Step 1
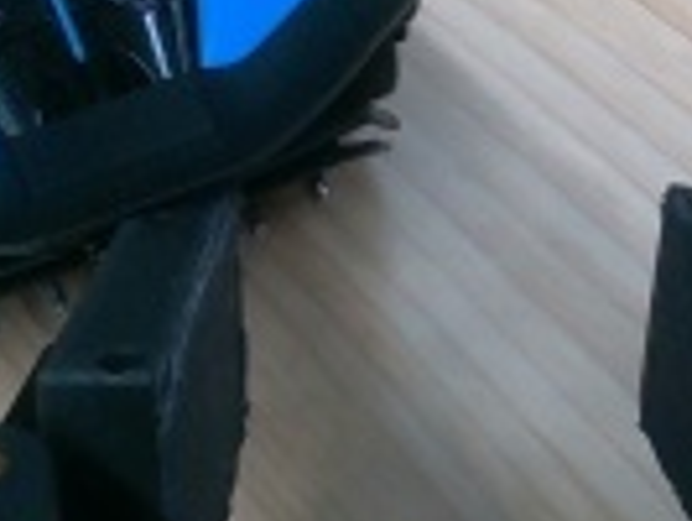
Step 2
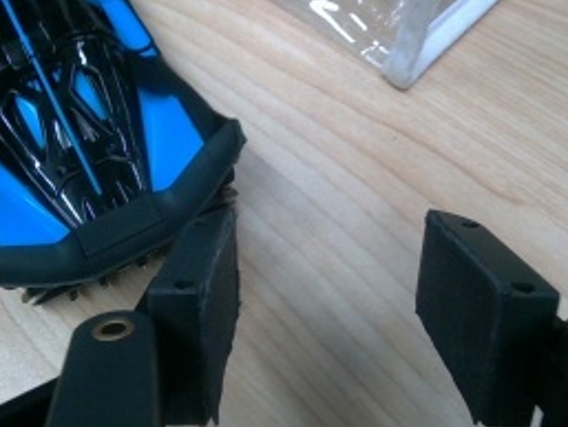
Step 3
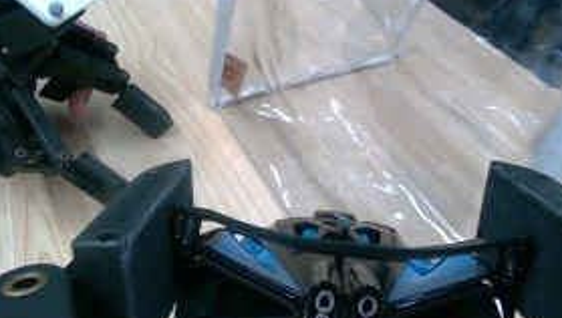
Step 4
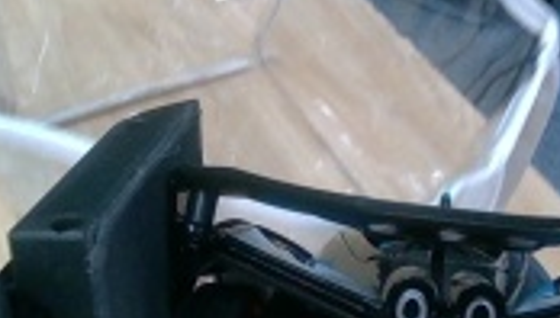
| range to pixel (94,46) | 0.523 meters. |
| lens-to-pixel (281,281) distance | 0.086 meters. |
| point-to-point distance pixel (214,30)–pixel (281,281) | 0.485 meters. |
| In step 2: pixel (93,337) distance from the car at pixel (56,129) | 0.073 meters. |
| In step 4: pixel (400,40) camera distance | 0.581 meters. |
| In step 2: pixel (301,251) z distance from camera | 0.131 meters. |
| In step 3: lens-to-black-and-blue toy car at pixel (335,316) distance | 0.079 meters. |
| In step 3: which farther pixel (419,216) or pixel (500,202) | Pixel (419,216). |
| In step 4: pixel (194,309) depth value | 0.093 meters. |
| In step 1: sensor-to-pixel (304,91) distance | 0.104 meters. |
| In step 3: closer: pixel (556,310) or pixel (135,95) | Pixel (556,310). |
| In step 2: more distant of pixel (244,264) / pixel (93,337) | Pixel (244,264). |
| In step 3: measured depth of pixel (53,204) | 0.278 meters. |
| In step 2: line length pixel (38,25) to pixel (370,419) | 0.135 meters. |
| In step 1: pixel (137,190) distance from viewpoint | 0.096 meters. |
